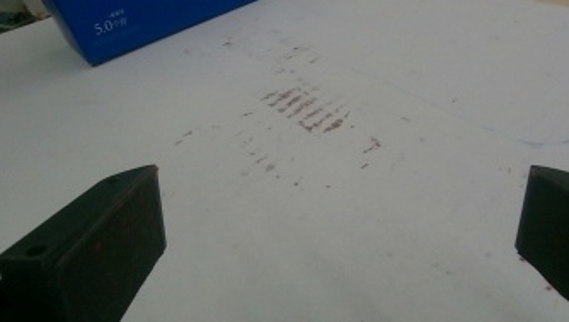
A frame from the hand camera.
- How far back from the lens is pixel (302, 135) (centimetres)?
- 31.9 centimetres
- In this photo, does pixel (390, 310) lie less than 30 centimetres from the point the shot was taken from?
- yes
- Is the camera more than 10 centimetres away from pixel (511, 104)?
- yes
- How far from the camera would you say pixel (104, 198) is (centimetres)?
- 7.8 centimetres
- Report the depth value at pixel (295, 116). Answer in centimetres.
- 33.9 centimetres
